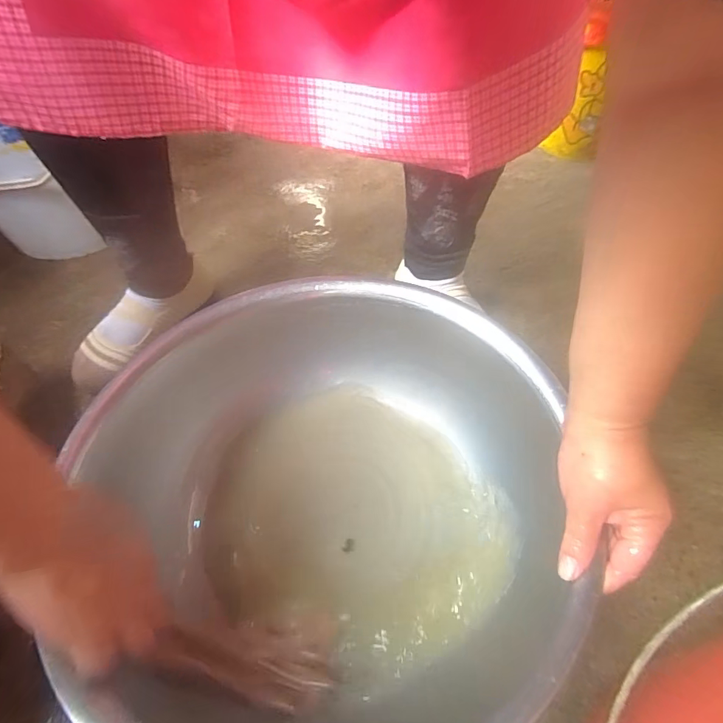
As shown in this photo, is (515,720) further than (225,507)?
No

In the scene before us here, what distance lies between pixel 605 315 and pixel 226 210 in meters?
0.816

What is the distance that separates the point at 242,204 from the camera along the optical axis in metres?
0.917

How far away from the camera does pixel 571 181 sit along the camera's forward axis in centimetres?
84.1

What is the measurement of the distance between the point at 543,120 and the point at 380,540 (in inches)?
17.28

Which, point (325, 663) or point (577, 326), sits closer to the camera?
point (577, 326)

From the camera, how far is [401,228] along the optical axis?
2.626 ft

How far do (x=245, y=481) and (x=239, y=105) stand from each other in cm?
37.5

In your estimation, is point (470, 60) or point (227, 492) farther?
point (227, 492)

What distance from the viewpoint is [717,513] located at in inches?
17.84

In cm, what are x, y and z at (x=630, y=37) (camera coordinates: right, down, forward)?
(12.6, -15.0, 21.4)

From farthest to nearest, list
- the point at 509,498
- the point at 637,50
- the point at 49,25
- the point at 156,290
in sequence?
the point at 156,290, the point at 509,498, the point at 49,25, the point at 637,50

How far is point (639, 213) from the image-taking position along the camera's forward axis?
0.233 meters

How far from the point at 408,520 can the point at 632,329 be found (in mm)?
309

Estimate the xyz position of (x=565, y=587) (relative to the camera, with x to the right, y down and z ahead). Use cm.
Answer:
(16.7, 18.7, 34.2)

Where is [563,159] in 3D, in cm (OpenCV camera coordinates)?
(39.1, -38.5, 87.1)

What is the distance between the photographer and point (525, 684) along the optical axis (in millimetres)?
321

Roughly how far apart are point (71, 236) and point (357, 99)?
0.575 m

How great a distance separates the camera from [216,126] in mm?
459

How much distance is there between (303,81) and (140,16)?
5.06 inches

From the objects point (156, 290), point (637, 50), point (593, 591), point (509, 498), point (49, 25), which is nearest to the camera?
point (637, 50)

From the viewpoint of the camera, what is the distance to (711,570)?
415 millimetres

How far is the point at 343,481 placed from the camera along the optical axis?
1.650 feet
